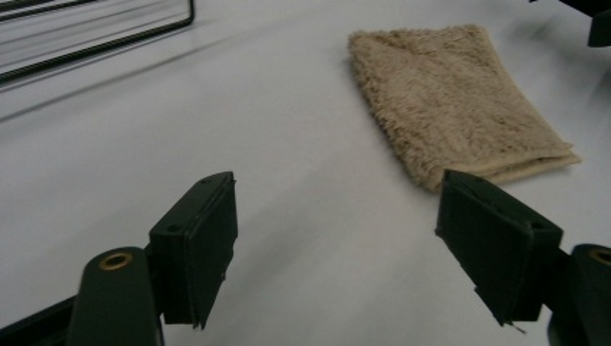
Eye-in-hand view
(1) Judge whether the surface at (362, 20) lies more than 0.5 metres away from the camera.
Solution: no
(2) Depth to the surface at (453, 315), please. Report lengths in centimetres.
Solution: I'd say 14.9 centimetres.
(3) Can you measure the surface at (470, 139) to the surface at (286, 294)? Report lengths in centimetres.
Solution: Best guess: 14.2 centimetres.
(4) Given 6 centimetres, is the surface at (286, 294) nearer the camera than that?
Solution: no
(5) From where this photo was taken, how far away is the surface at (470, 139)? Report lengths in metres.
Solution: 0.190 metres.
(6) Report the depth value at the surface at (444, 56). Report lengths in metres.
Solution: I'd say 0.237 metres.
